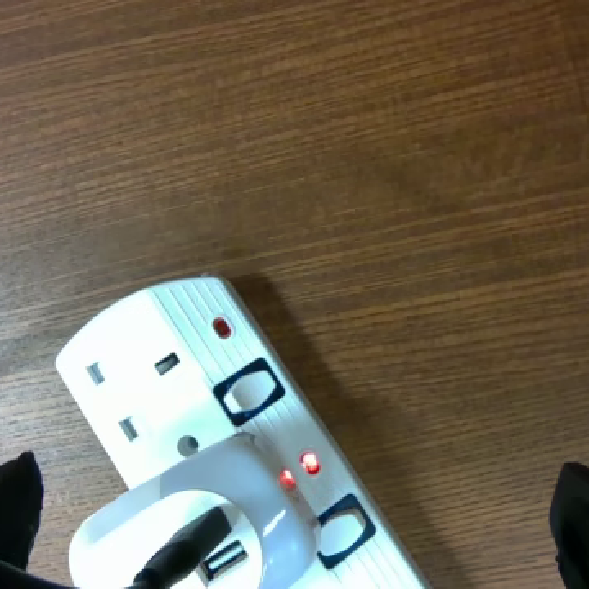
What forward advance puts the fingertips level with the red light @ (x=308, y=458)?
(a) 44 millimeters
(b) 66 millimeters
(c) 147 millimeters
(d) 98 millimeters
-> (b) 66 millimeters
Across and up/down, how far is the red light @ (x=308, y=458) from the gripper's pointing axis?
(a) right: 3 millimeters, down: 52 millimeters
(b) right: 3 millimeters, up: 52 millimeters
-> (a) right: 3 millimeters, down: 52 millimeters
